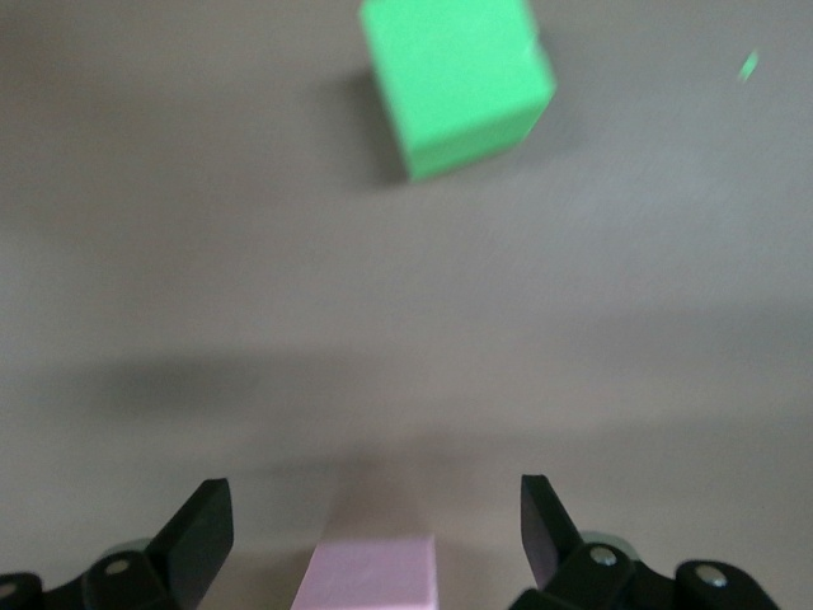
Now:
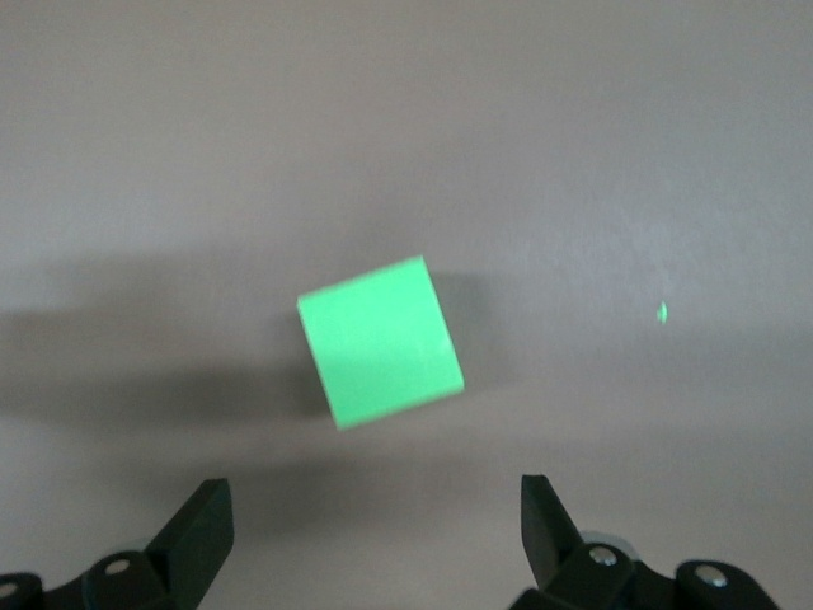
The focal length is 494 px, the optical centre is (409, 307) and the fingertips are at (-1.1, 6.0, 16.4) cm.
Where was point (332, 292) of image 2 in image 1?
out of view
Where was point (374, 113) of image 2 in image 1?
out of view
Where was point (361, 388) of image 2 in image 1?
[437, 99]
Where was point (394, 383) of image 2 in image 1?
[475, 92]
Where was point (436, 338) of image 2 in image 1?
[519, 42]
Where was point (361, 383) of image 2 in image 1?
[437, 93]
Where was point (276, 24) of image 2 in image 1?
out of view
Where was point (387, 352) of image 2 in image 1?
[466, 58]
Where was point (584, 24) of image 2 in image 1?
out of view
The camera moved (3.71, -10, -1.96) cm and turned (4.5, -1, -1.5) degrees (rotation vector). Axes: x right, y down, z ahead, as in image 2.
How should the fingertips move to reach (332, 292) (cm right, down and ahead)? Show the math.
In image 1: out of view, so can't triangulate
Estimated depth ≈ 21.3 cm
Right of the camera = (x − centre x) × depth ÷ focal length = (332 − 409) × 21.3 ÷ 494 = -3.3 cm
Down from the camera = (y − centre y) × depth ÷ focal length = (292 − 307) × 21.3 ÷ 494 = -0.6 cm
Offset = (right, down, depth) − fingertips = (-3.3, -0.6, 21.3) − (-1.1, 6.0, 16.4) = (-2.2, -6.6, 4.9) cm
Between the fingers? no
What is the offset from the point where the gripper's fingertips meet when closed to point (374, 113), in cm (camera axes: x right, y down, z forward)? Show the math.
In image 1: out of view, so can't triangulate
Estimated depth ≈ 27.9 cm
Right of the camera = (x − centre x) × depth ÷ focal length = (374 − 409) × 27.9 ÷ 494 = -2.0 cm
Down from the camera = (y − centre y) × depth ÷ focal length = (113 − 307) × 27.9 ÷ 494 = -11.0 cm
Offset = (right, down, depth) − fingertips = (-2.0, -11.0, 27.9) − (-1.1, 6.0, 16.4) = (-0.9, -17.0, 11.5) cm
Between the fingers? no
